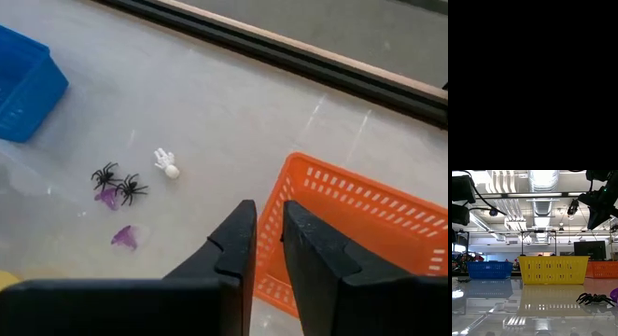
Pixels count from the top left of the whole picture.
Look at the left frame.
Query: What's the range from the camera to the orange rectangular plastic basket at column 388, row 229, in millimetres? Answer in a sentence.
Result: In camera coordinates, the orange rectangular plastic basket at column 388, row 229 has a depth of 259 millimetres.
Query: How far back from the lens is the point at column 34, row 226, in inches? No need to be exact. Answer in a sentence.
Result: The distance from the camera to the point at column 34, row 226 is 13 inches.
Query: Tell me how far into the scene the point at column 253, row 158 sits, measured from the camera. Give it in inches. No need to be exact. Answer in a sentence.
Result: The camera sees the point at column 253, row 158 at a depth of 12 inches.
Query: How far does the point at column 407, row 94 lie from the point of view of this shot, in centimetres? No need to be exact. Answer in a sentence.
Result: The distance from the camera to the point at column 407, row 94 is 29 centimetres.
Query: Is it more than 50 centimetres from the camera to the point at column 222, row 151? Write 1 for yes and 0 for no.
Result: 0
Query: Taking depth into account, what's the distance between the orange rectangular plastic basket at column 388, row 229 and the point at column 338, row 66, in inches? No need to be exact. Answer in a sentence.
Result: Measured point to point, the orange rectangular plastic basket at column 388, row 229 and the point at column 338, row 66 are 7 inches apart.
